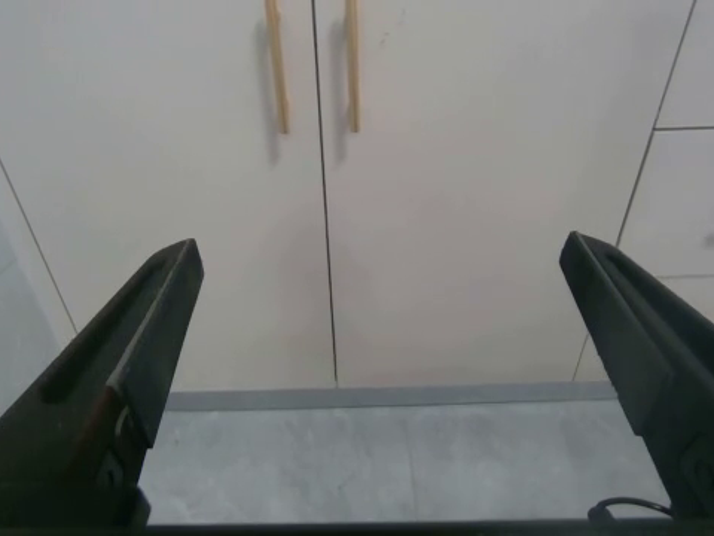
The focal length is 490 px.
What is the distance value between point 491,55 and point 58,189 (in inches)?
21.47

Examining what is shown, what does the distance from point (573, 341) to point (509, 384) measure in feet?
0.56

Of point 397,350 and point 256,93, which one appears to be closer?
point 256,93

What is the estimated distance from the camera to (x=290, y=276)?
68.9 cm

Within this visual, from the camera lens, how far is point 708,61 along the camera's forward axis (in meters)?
0.54

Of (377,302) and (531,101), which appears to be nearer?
(531,101)

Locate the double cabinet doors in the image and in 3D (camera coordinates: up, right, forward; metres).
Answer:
(470, 194), at (0.095, 0.146, 0.624)

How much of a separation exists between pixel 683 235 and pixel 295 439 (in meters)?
0.71

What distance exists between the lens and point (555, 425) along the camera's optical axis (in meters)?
0.89

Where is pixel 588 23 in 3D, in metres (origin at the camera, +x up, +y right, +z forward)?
(0.260, 0.245, 0.512)

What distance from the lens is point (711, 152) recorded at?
1.984 feet

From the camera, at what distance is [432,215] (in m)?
0.64

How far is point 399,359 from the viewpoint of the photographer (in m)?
0.80

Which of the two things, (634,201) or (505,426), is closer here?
(634,201)

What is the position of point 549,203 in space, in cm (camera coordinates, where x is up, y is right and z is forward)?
(8.5, 25.3, 63.6)

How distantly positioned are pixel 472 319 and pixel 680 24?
1.458 ft

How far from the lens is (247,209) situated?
624mm

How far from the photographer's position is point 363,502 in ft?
2.60
